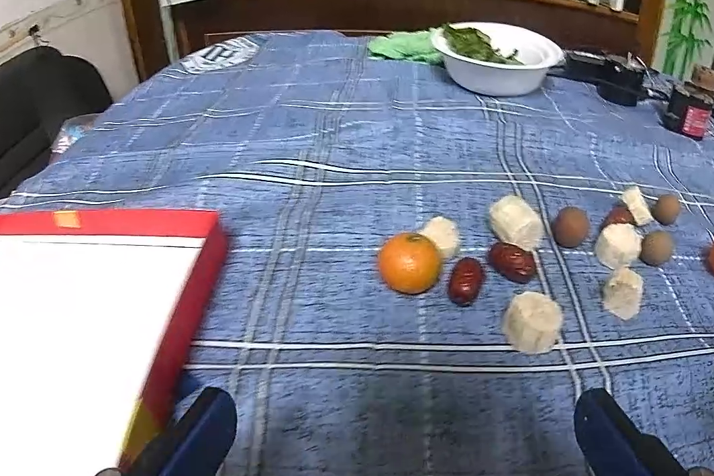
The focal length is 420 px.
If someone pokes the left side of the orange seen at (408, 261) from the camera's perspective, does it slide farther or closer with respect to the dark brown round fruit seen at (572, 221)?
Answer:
Closer
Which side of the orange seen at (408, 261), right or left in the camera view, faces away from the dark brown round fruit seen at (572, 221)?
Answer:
Left
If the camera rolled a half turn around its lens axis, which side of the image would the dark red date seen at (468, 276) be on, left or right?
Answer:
Left
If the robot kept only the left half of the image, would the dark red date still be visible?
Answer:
No
